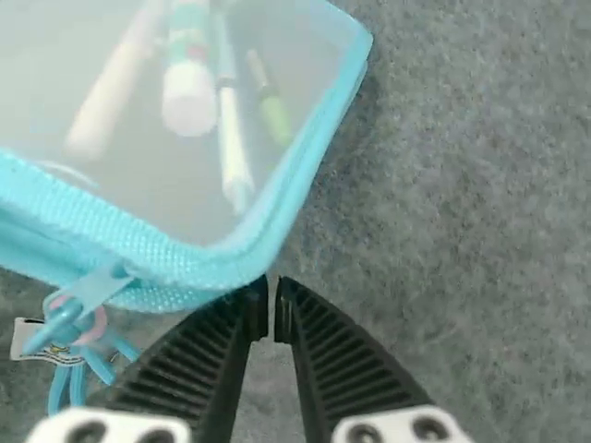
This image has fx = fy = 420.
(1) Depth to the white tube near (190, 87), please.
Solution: 183 mm
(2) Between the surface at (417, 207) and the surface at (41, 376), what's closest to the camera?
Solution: the surface at (41, 376)
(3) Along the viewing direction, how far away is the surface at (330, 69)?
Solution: 219 mm
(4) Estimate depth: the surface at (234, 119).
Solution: 183 mm
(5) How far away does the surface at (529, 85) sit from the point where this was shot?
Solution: 277 mm
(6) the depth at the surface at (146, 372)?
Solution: 87 mm
